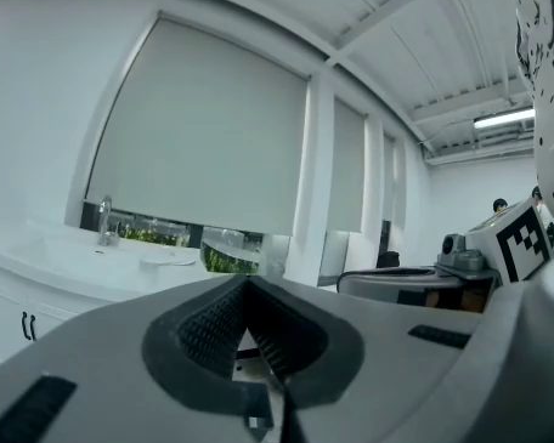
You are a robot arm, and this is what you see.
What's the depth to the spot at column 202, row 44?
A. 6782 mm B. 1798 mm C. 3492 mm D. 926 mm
D. 926 mm
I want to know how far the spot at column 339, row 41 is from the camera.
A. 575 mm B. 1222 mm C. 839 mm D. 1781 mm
B. 1222 mm
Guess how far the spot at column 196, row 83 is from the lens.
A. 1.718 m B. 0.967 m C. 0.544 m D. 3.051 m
B. 0.967 m
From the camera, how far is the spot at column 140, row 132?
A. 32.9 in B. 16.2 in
A. 32.9 in
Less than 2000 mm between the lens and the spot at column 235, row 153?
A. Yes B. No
A. Yes
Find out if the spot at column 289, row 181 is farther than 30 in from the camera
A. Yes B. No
A. Yes
